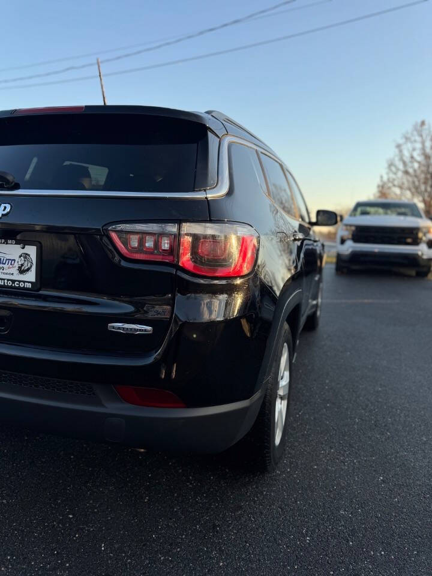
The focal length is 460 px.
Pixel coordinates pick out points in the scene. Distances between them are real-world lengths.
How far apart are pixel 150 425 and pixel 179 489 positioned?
65 centimetres

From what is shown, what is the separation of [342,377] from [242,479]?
1.86 metres

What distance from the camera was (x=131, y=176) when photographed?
6.13 ft

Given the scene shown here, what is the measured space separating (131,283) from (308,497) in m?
1.37

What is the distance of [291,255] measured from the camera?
8.63 feet

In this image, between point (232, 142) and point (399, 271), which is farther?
point (399, 271)

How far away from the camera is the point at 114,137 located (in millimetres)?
1983

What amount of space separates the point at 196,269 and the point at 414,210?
35.9 ft

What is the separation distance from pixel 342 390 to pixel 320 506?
154 cm

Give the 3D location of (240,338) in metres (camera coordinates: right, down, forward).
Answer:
(0.10, 0.20, 1.80)

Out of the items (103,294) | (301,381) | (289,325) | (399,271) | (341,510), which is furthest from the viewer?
(399,271)

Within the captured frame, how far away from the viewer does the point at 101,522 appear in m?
1.96

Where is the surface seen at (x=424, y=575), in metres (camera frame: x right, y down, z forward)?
(0.80, 1.10, 1.75)

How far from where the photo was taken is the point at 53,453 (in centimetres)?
248

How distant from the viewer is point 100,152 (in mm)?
1975

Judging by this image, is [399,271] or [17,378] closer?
[17,378]

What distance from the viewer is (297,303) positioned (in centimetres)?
280

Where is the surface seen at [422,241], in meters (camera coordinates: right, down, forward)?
(4.57, -1.03, 10.17)

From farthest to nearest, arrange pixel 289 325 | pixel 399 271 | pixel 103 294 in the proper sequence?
pixel 399 271 > pixel 289 325 > pixel 103 294

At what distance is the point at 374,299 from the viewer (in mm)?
7746

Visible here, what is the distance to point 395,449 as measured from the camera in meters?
2.69

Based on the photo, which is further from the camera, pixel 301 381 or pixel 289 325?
pixel 301 381

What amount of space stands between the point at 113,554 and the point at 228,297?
43.3 inches
